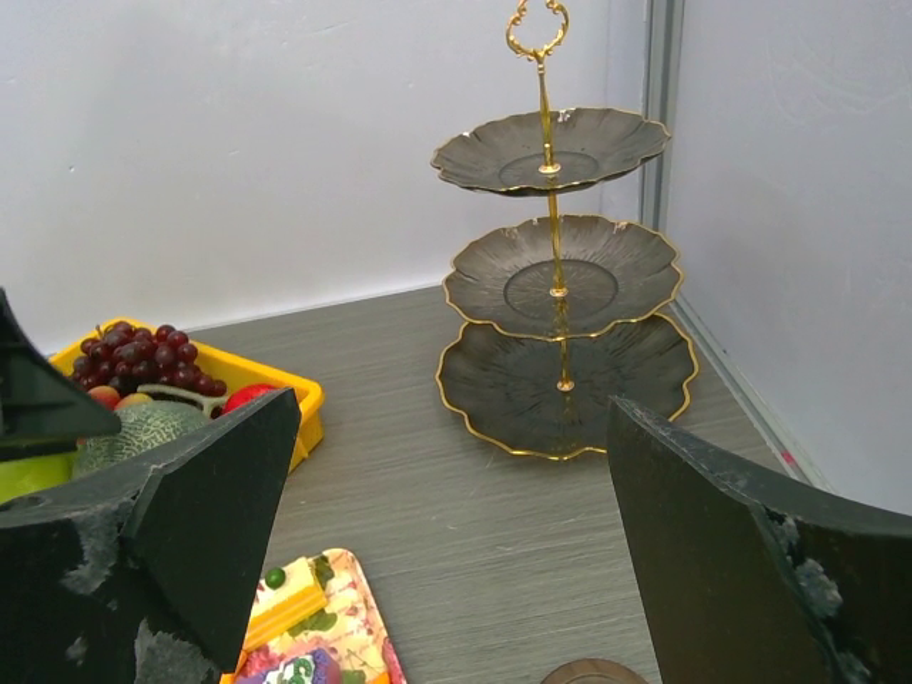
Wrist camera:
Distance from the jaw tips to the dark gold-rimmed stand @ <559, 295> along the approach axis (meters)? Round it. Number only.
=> 0.26
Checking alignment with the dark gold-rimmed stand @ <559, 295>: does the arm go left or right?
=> right
